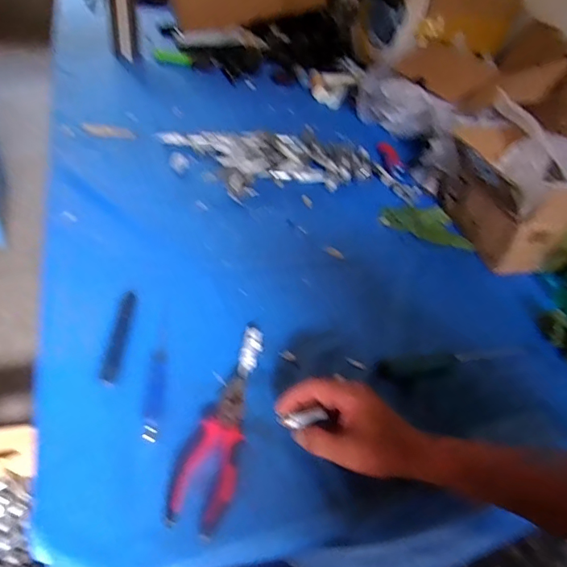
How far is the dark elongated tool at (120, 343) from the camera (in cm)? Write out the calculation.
Opposite edges: (133, 292), (105, 382)
Real size across the line of sight ≈ 11.3 cm
Apparent size = √((133 - 105)² + (382 - 292)²) = 94 px
Focal length ≈ 450 px
Distance = focal length × real size / apparent size = 450 × 11.3 / 94 = 54.1 cm
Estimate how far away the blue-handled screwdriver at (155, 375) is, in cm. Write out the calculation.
Opposite edges: (163, 321), (150, 443)
Real size across the line of sight ≈ 13.6 cm
Apparent size = √((163 - 150)² + (443 - 321)²) = 123 px
Distance = focal length × real size / apparent size = 450 × 13.6 / 123 = 49.8 cm
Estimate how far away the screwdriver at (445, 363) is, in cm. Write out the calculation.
Opposite edges: (374, 366), (524, 352)
Real size across the line of sight ≈ 18.7 cm
Apparent size = √((524 - 374)² + (366 - 352)²) = 151 px
Distance = focal length × real size / apparent size = 450 × 18.7 / 151 = 55.7 cm
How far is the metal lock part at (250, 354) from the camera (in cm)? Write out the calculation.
Opposite edges: (257, 327), (243, 377)
Real size across the line of sight ≈ 6.3 cm
Apparent size = √((257 - 243)² + (377 - 327)²) = 52 px
Distance = focal length × real size / apparent size = 450 × 6.3 / 52 = 54.5 cm
